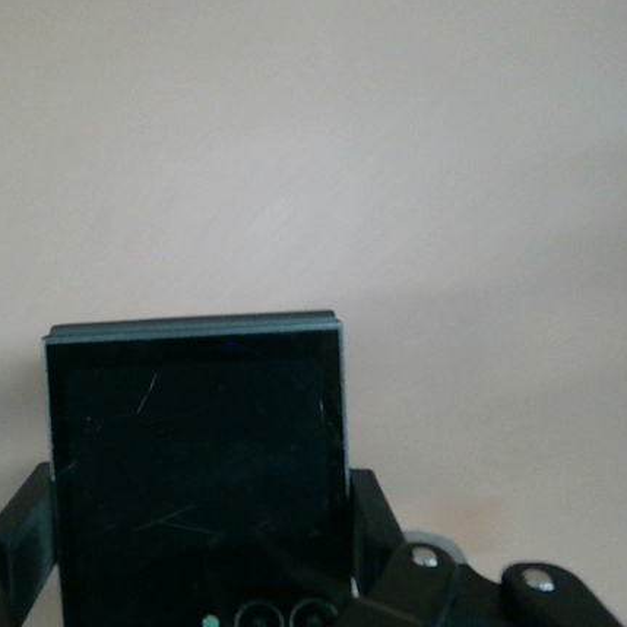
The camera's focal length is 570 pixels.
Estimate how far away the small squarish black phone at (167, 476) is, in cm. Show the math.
True size ~ 7.1 cm
Opposite edges: (55, 483), (347, 467)
Size in pixels = sqrt((347 - 55)**2 + (483 - 467)**2) = 292 px
Depth = focal length * true size / size in pixels = 570 * 7.1 / 292 = 13.9 cm
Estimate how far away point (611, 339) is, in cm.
25.1
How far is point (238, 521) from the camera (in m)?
0.136
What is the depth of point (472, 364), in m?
0.245
